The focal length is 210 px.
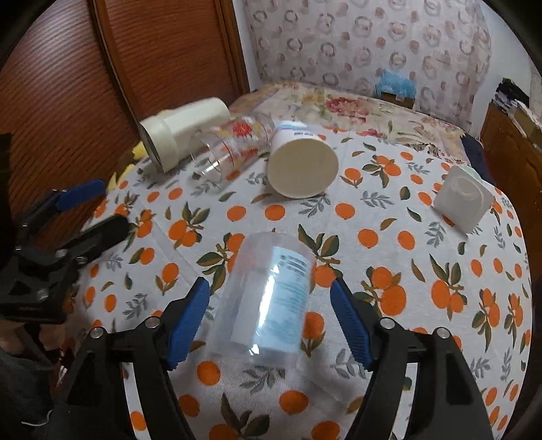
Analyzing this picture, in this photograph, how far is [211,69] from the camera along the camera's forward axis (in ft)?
2.87

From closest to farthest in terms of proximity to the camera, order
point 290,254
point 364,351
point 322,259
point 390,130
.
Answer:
point 364,351 → point 290,254 → point 322,259 → point 390,130

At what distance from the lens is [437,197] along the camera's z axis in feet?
0.59

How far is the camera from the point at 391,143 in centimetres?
26.7

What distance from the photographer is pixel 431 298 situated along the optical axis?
0.445 ft

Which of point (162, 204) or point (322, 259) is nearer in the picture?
point (322, 259)

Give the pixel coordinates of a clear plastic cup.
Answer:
[268,298]

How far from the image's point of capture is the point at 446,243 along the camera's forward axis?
16.2cm

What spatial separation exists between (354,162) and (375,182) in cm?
4.3

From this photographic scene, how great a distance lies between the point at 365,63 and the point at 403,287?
203.6 centimetres

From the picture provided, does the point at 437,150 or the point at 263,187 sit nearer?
the point at 263,187

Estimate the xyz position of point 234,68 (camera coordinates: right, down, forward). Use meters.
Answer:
(-0.224, -1.008, 1.022)

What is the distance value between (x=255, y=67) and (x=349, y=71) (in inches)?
38.86

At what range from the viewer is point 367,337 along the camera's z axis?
6.9 cm

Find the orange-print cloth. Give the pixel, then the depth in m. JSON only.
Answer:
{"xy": [390, 237], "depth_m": 0.178}

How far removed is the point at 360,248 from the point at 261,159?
0.574 feet

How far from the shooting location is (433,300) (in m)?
0.13

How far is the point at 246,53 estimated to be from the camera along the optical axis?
1.58 m

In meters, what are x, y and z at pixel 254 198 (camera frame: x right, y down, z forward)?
(-0.017, -0.034, 0.231)
